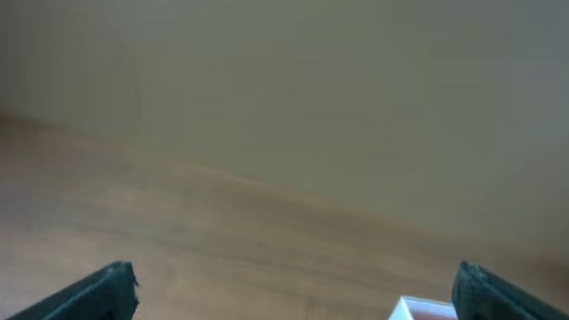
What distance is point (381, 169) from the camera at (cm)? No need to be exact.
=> About 64cm.
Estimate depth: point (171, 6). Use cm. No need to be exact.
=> About 55cm.
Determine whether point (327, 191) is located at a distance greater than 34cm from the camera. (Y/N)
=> Y.
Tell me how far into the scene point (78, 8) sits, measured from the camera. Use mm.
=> About 557mm.
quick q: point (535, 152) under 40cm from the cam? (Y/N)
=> N.
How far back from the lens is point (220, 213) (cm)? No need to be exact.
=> About 53cm.
